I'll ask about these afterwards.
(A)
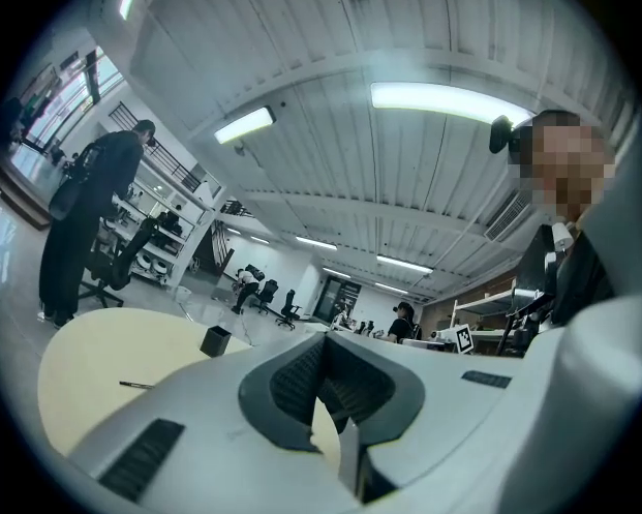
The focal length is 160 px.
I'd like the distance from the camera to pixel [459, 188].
1.41 m
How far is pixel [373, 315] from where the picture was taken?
4.61 m
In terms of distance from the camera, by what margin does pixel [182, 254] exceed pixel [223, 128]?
1.28 m
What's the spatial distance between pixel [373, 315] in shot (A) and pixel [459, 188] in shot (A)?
4.16 m
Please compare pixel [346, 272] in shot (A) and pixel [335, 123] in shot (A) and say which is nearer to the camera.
pixel [335, 123] in shot (A)
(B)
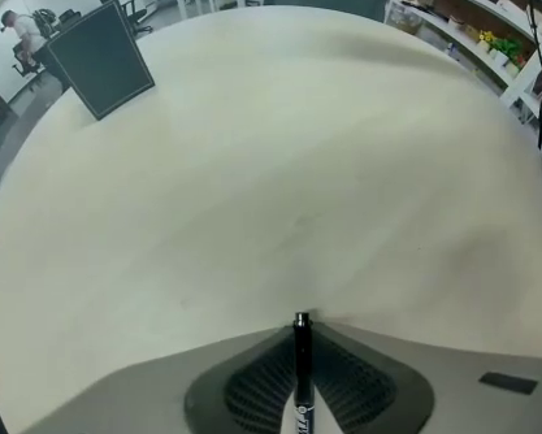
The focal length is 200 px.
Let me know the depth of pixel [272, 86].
0.20 m
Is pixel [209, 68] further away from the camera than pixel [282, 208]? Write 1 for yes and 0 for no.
1
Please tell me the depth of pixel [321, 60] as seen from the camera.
0.22 m
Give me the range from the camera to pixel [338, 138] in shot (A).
1.54 m
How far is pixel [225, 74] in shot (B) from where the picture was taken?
0.22 m
